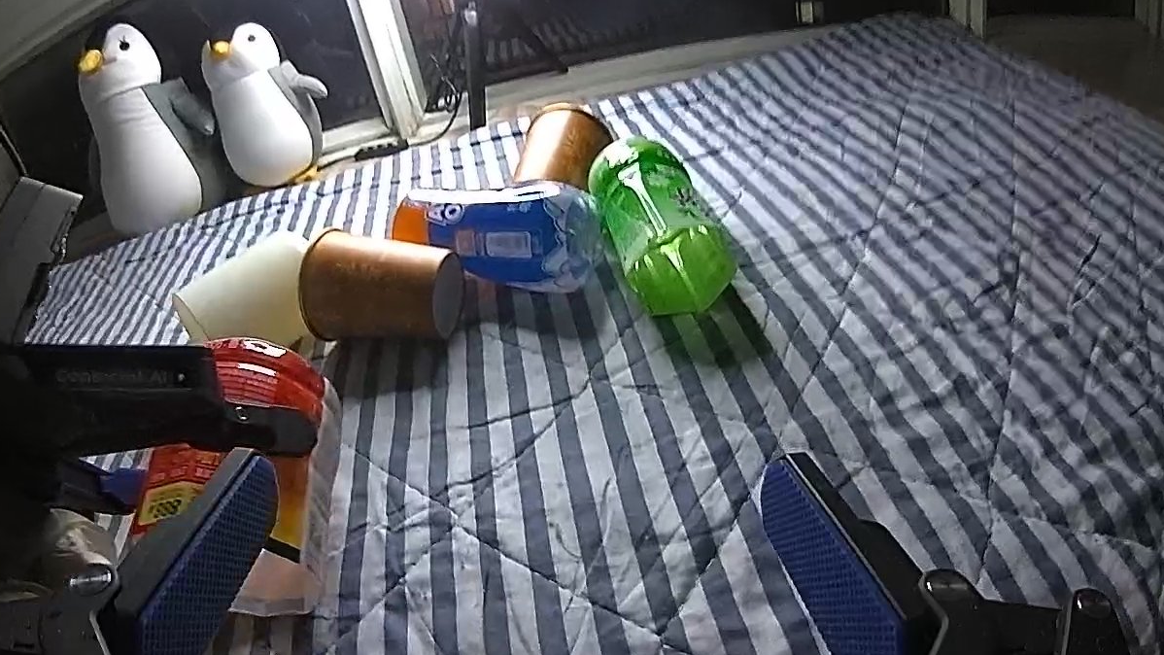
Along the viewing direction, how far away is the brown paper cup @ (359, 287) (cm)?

34.2 cm

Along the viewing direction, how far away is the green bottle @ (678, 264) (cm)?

31.2 cm

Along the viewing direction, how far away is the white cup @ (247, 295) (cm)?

35.5 cm

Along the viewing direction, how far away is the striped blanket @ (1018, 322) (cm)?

25.0 cm

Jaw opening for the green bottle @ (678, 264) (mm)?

57 mm

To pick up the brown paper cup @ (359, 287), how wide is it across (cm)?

5.8 cm

